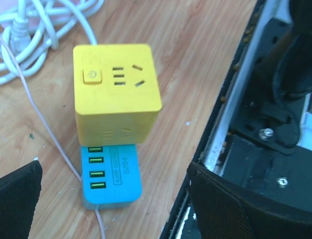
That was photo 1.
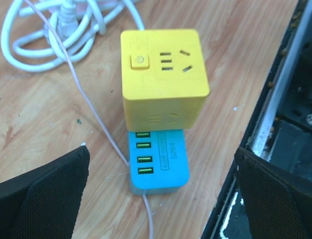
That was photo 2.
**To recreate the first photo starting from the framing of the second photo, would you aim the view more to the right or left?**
Right

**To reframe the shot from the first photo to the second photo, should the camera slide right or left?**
Left

